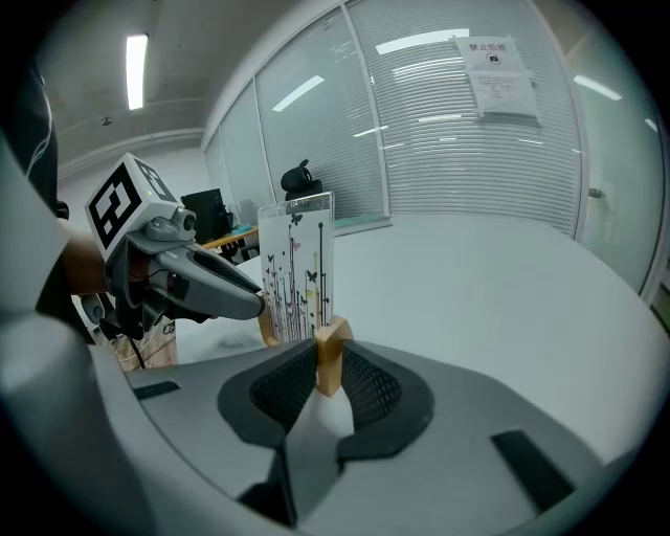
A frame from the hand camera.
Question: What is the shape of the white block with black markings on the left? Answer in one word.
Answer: Cube

Question: Which would the camera see as farther away: the panel at 297,266 or the spot at 341,263? Return JSON.
Answer: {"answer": "spot at 341,263"}

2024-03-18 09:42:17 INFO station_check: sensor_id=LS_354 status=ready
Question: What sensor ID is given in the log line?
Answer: The sensor ID in the log line is LS_354.

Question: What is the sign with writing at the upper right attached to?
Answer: The glass partition

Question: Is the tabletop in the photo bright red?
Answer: No, the tabletop is white.

